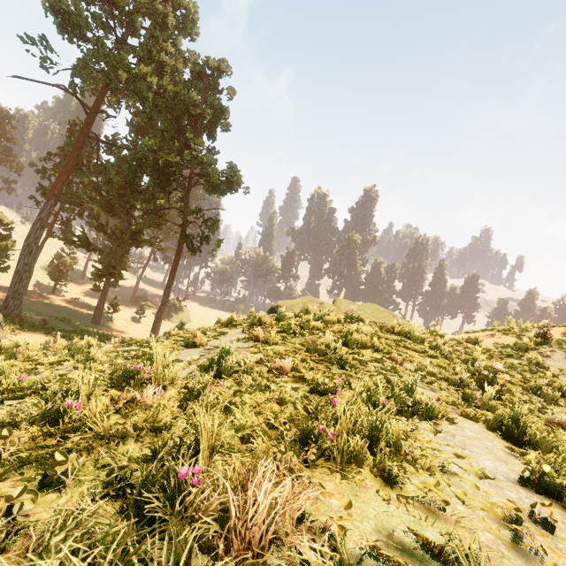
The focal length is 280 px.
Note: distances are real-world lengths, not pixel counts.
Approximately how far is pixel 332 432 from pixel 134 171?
2871 cm

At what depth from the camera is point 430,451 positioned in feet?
8.24

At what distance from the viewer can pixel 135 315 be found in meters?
52.7

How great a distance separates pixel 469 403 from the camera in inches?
182

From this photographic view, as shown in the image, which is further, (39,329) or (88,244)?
(88,244)

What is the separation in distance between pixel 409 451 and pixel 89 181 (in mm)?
48098

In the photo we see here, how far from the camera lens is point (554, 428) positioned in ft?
15.9

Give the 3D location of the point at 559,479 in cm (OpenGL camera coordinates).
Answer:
(237, -168, -242)

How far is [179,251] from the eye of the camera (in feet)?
93.2

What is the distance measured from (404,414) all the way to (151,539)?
306 cm

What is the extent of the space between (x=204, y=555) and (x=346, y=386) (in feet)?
10.7

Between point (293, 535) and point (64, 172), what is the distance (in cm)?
3433

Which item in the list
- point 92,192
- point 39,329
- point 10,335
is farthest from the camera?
point 92,192

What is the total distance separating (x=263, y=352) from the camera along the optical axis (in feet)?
16.7

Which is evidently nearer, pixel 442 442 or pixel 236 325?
pixel 442 442

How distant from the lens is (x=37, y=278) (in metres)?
53.7

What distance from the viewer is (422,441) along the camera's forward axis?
2666 millimetres

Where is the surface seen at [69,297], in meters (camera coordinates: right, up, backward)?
(-34.03, -2.33, -45.09)

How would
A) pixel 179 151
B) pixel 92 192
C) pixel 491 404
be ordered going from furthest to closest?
pixel 92 192, pixel 179 151, pixel 491 404

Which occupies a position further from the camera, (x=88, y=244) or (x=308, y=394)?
(x=88, y=244)

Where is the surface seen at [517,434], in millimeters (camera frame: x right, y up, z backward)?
(2850, -1841, -3436)

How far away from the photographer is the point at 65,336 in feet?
71.3

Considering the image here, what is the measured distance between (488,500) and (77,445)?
2633mm
